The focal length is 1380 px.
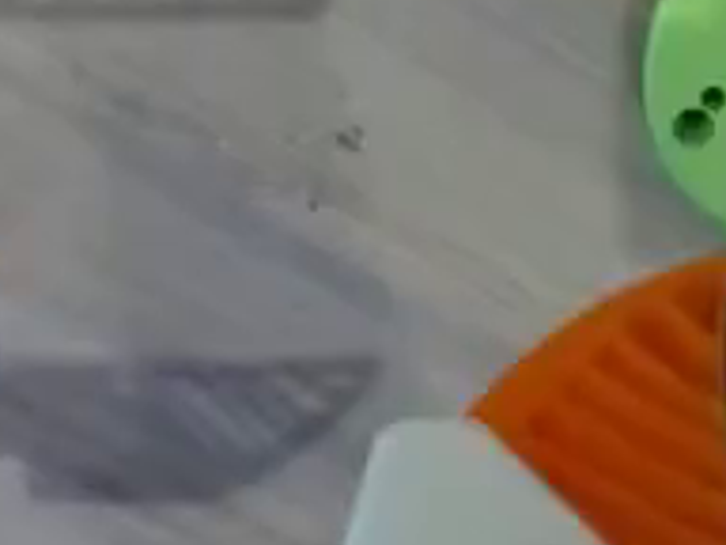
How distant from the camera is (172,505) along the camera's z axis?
42.3cm

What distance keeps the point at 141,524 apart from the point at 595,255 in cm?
15.8

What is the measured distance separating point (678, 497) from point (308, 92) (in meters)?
0.239

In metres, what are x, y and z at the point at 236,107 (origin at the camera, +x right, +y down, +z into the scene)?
(-0.030, -0.041, 0.362)

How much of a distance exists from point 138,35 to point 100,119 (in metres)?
0.025

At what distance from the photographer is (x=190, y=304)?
1.284 feet

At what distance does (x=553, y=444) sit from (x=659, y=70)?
0.195 m

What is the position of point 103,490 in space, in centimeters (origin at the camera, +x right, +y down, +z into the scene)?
(-7.0, 6.1, 42.5)

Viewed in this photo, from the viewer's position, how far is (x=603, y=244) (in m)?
0.356

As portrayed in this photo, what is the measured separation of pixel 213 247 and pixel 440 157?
0.066 m

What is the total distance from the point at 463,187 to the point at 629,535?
0.774 feet

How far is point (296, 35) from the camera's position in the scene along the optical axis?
349 mm

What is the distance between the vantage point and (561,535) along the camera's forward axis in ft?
0.398

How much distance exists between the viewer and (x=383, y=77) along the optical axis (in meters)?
0.349

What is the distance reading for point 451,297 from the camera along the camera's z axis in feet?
1.223

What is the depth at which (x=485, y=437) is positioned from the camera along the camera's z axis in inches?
5.27

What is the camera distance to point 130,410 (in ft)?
1.348

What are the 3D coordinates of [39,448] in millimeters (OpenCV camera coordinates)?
(-86, 48, 424)
